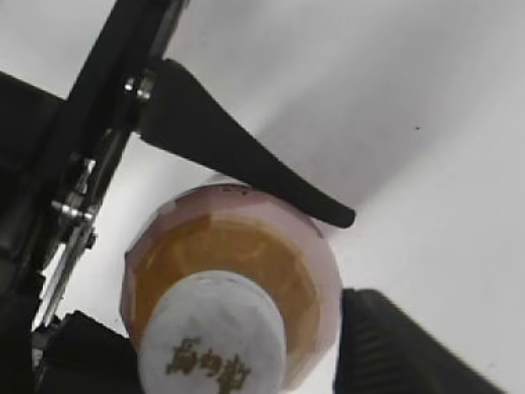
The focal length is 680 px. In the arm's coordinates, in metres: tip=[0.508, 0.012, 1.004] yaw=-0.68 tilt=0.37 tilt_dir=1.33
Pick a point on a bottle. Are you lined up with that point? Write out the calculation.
Bottle: at (232, 283)
Spot straight below the gripper: (196, 323)
Gap right in the picture ≈ 0.006 m
Gap up in the picture ≈ 0.006 m
Picture right, in the arm's axes = (cos(yaw), sin(yaw)) = (cos(-0.68), sin(-0.68)) = (0.778, -0.629)
Picture up, in the arm's axes = (-sin(yaw), cos(yaw)) = (0.629, 0.778)
Move = gap right · picture right + gap up · picture up = 0.006 · (0.778, -0.629) + 0.006 · (0.629, 0.778) = (0.008, 0.001) m
Target = tip + move = (0.508, 0.012) + (0.008, 0.001) = (0.516, 0.013) m
Length of the move = √(0.008² + 0.001²) = 0.008 m
Lined up (within 0.02 m)? 0.008 < 0.02, so yes
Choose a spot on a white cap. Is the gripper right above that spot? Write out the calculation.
White cap: at (212, 341)
Spot straight below the gripper: (196, 323)
Gap right in the picture ≈ 0.004 m
Gap up in the picture ≈ -0.003 m
Picture right, in the arm's axes = (cos(yaw), sin(yaw)) = (cos(-0.68), sin(-0.68)) = (0.778, -0.629)
Picture up, in the arm's axes = (-sin(yaw), cos(yaw)) = (0.629, 0.778)
Move = gap right · picture right + gap up · picture up = 0.004 · (0.778, -0.629) + (-0.003) · (0.629, 0.778) = (0.001, -0.005) m
Target = tip + move = (0.508, 0.012) + (0.001, -0.005) = (0.509, 0.007) m
Length of the move = √(0.001² + (-0.005)²) = 0.005 m
Lined up (within 0.02 m)? 0.005 < 0.02, so yes
